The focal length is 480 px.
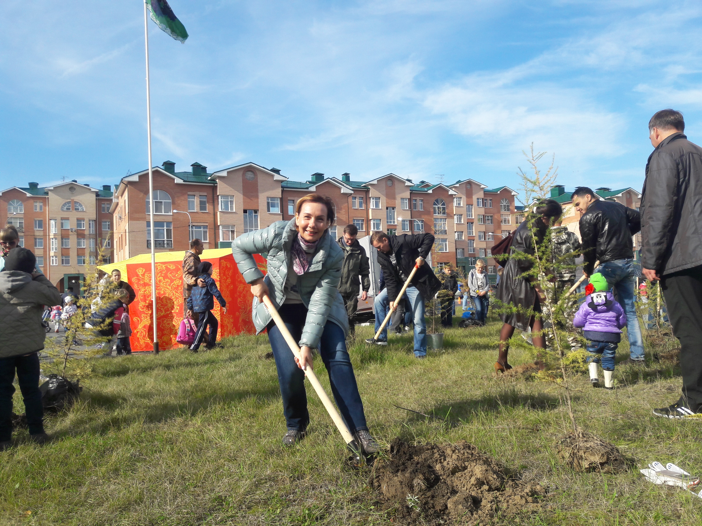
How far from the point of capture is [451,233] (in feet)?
220

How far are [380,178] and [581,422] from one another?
58205mm

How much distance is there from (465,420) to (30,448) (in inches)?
125

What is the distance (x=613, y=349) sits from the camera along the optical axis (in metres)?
4.50

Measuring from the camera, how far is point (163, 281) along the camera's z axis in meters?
10.7

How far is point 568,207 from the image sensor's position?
11.1 feet

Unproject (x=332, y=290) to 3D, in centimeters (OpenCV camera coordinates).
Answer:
(-12, 18, 320)

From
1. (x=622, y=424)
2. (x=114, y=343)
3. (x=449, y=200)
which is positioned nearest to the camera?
(x=622, y=424)

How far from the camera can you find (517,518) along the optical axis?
2.18 m

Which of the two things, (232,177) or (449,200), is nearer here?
(232,177)

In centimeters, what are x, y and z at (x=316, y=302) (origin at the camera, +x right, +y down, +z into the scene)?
(-22, 26, 313)

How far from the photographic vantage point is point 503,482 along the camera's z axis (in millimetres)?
2447

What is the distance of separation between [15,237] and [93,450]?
2.67 m

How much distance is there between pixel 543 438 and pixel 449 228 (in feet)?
214

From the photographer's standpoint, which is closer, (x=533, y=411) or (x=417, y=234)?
(x=533, y=411)

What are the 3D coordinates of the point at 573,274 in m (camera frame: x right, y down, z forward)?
(2.54, 0.14, 5.52)

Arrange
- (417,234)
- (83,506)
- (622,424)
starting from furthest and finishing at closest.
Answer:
(417,234), (622,424), (83,506)

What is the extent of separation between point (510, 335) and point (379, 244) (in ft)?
8.38

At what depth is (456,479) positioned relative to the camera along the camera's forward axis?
2.42m

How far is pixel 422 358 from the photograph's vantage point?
6.46 metres

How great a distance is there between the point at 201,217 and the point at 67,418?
158ft

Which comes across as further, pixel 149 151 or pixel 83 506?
pixel 149 151

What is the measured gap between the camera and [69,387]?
4.73 m
